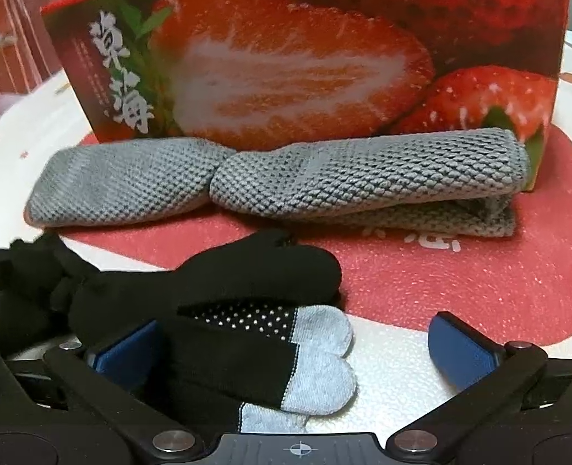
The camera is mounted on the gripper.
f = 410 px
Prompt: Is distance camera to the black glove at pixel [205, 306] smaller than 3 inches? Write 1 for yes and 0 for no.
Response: 0

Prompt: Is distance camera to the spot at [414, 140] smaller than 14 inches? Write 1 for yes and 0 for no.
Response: 1

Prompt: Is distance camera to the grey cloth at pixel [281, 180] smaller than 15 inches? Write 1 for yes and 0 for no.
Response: 1

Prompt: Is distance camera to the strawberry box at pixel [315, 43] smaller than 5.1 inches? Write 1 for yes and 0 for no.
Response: 0

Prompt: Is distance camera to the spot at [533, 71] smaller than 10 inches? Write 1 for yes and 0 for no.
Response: 1

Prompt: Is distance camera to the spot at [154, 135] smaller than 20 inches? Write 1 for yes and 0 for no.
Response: 1

